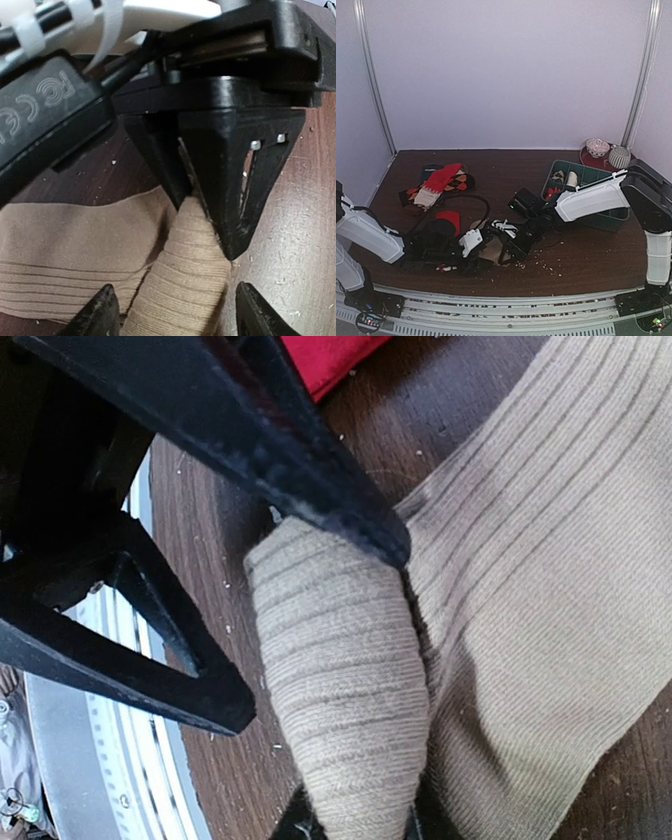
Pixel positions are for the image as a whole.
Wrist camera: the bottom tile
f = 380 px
tool tip to the bright red sock at [343, 336], distance please
A rough figure will do.
5 inches

